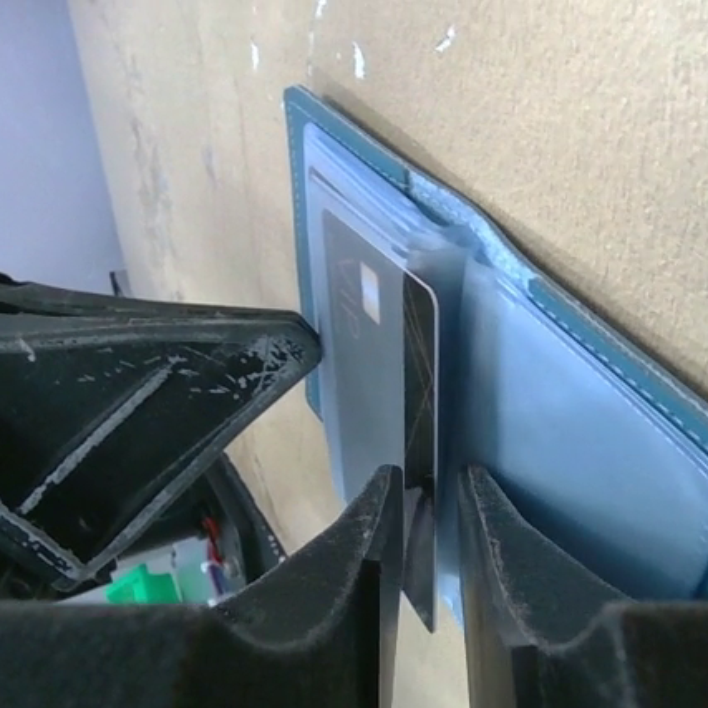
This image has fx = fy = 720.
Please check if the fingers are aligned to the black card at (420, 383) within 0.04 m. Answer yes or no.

Yes.

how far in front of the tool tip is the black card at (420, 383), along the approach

0.7 cm.

